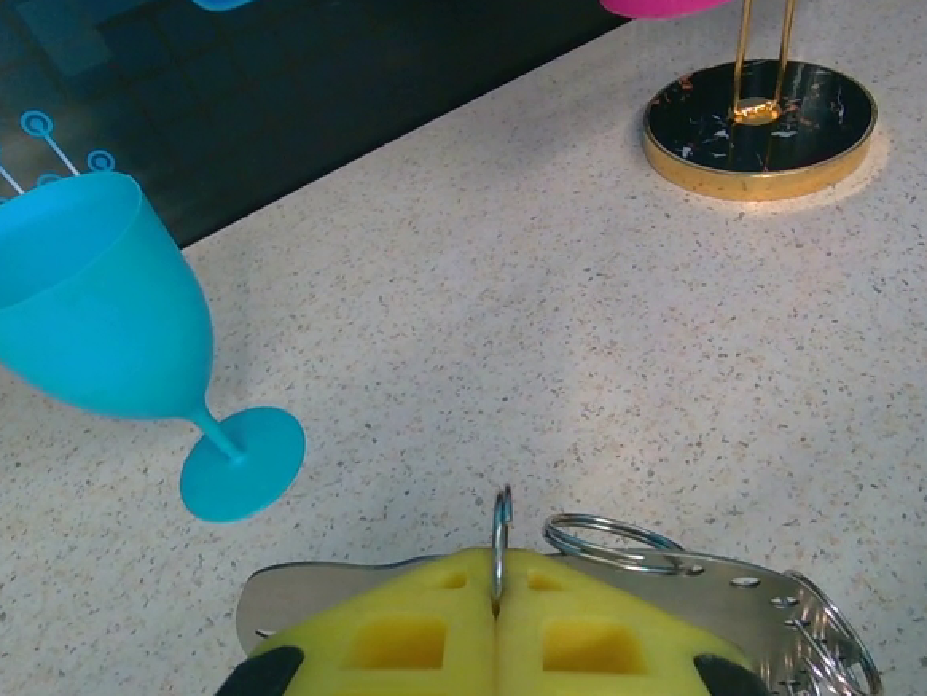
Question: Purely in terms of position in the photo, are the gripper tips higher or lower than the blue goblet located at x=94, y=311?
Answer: lower

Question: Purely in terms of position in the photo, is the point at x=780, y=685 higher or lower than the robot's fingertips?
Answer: lower

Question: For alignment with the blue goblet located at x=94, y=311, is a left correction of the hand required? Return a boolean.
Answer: true

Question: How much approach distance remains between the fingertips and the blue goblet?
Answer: 132 millimeters

